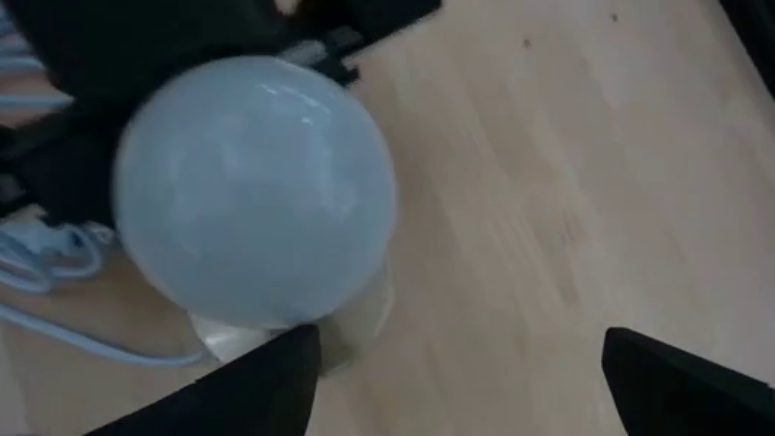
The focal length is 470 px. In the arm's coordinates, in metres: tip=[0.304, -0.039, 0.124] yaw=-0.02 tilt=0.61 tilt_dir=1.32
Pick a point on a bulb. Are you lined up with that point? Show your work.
Bulb: at (251, 193)
Where the gripper would land if lowered vertically: (392, 357)
Error right in the image ~ -0.045 m
Error up in the image ~ 0.026 m
Image right, in the arm's axes = (cos(yaw), sin(yaw)) = (cos(-0.02), sin(-0.02)) = (1.000, -0.020)
Image up, in the arm's axes = (-sin(yaw), cos(yaw)) = (0.020, 1.000)
Move = error right * image right + error up * image up = -0.045 * (1.000, -0.020) + 0.026 * (0.020, 1.000) = (-0.044, 0.027) m
Goal = tip + move = (0.304, -0.039) + (-0.044, 0.027) = (0.260, -0.012) m
Distance to move = sqrt((-0.044)**2 + 0.027**2) = 0.052 m
Lined up (within 0.02 m)? 0.052 >= 0.02, so no
